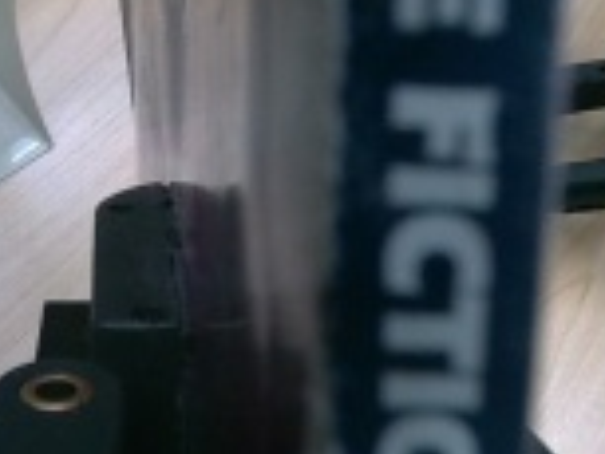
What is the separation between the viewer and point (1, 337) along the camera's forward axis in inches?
10.97

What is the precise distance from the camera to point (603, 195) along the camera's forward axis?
0.342 m

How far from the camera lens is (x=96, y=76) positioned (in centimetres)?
33.2

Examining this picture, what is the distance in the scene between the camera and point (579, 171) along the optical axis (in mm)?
340

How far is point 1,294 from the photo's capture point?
28.5 centimetres

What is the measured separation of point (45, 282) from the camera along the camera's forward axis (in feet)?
0.957
